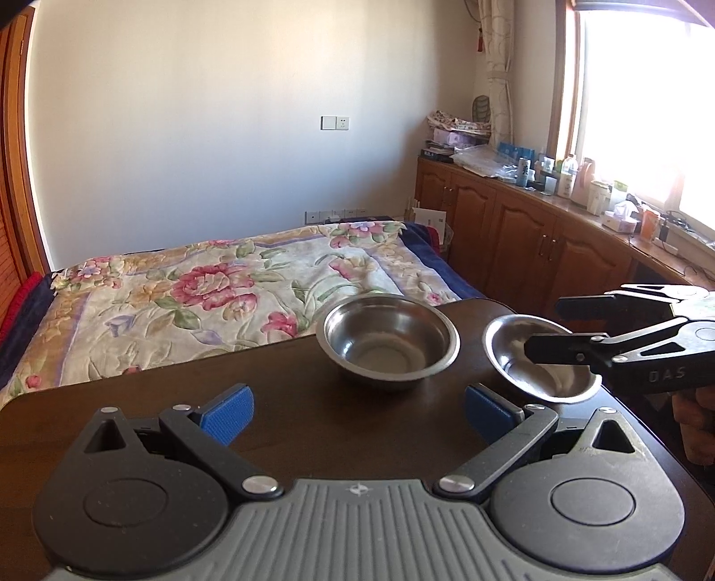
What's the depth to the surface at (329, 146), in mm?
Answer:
1762 millimetres
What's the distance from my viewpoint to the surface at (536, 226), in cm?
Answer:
126.3 centimetres
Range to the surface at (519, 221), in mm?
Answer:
1350 millimetres
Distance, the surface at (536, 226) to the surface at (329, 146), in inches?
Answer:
47.8 inches
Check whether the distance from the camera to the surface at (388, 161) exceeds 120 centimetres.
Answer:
Yes
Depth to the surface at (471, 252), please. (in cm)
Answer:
171.3 centimetres
